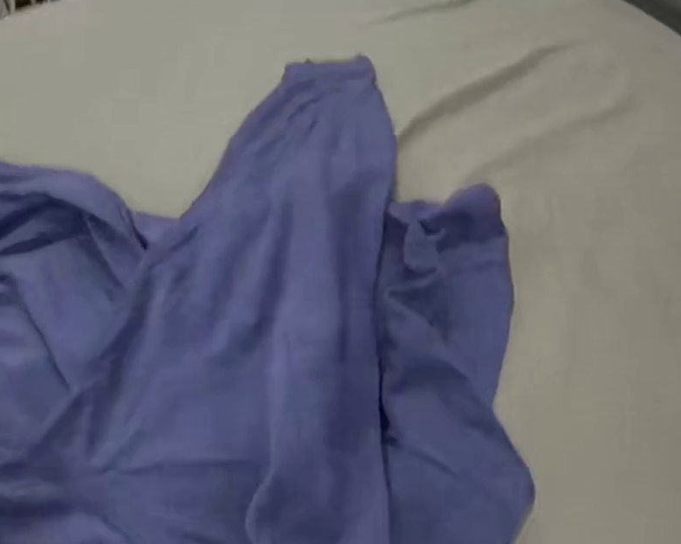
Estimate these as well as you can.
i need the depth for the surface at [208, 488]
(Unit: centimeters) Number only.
17.9

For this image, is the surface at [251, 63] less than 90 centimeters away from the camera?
yes

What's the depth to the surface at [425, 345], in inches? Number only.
8.7

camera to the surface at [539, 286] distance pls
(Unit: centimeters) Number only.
25.9

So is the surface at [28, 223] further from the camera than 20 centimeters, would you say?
yes

